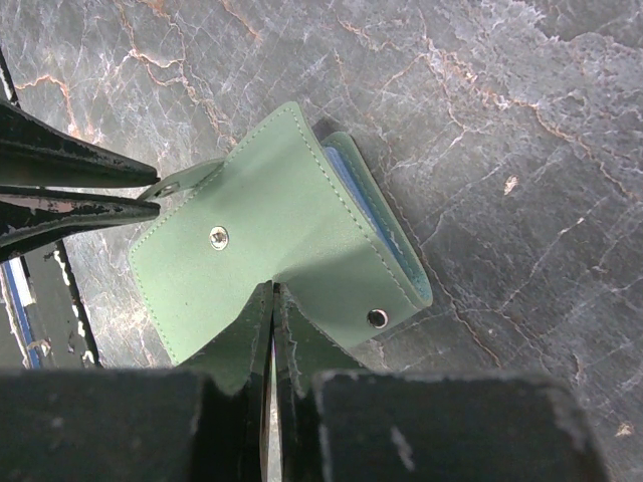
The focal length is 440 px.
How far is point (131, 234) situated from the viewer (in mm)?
218

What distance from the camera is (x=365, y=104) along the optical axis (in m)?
0.15

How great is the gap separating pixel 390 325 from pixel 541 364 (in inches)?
1.74

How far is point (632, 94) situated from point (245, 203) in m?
0.11

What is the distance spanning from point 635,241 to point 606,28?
0.06m

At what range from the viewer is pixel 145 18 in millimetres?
208

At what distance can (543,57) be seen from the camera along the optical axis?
0.425 feet

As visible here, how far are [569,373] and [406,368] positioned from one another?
0.154ft

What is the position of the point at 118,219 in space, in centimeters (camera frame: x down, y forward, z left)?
(-0.7, 12.9, 6.3)

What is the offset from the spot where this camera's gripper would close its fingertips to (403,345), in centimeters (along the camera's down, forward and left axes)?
(1.9, 0.4, -4.4)

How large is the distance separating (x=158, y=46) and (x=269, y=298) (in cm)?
15.1

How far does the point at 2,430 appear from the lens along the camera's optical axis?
0.094 feet

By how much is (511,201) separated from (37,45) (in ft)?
0.94

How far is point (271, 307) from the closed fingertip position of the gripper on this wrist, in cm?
3.3

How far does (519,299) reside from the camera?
135 millimetres

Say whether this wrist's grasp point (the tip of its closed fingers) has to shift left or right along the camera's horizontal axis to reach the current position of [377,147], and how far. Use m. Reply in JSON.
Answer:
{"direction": "right", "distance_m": 0.036}

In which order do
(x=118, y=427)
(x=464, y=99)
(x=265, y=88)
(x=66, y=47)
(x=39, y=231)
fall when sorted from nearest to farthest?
(x=118, y=427) → (x=39, y=231) → (x=464, y=99) → (x=265, y=88) → (x=66, y=47)

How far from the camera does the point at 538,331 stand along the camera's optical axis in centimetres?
13.3

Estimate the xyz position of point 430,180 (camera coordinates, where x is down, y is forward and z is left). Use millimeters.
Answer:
(-20, 146, -35)

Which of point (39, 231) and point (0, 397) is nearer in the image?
point (0, 397)

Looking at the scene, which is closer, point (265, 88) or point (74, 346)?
point (265, 88)

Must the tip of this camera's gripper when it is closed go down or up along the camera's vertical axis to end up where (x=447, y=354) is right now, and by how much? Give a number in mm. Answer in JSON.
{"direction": "down", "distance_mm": 20}

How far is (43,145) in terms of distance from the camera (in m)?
0.11

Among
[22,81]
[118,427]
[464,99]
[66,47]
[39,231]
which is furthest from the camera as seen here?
[22,81]

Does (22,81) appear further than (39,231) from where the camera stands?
Yes

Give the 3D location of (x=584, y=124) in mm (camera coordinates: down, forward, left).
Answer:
(-32, 126, -71)

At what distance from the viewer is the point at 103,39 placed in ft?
0.73
